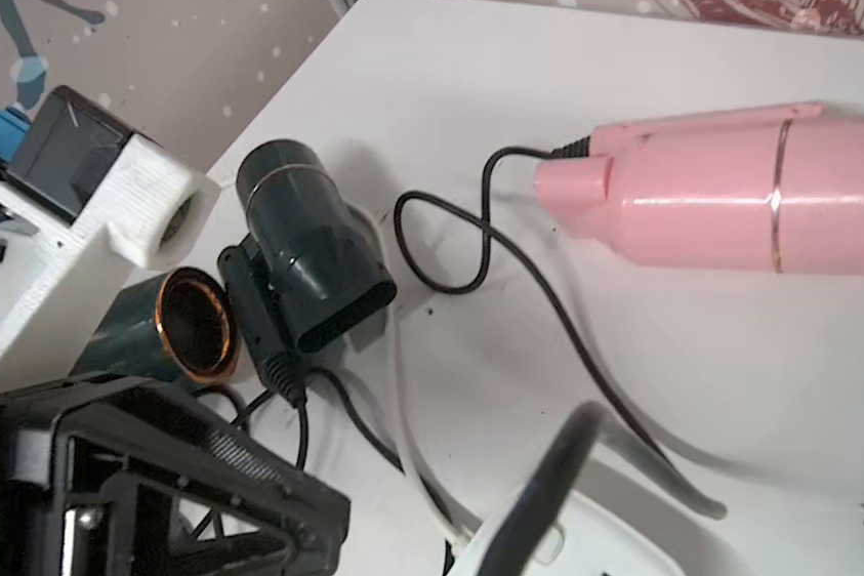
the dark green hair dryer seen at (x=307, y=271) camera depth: 42.2 centimetres.
